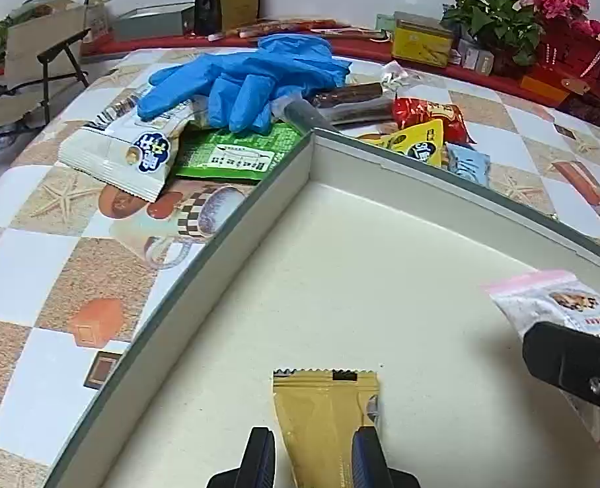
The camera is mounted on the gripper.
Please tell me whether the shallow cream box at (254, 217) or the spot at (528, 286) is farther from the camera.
shallow cream box at (254, 217)
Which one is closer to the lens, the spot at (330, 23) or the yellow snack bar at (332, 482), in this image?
yellow snack bar at (332, 482)
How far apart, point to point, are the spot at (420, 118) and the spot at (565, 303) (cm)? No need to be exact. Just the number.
21
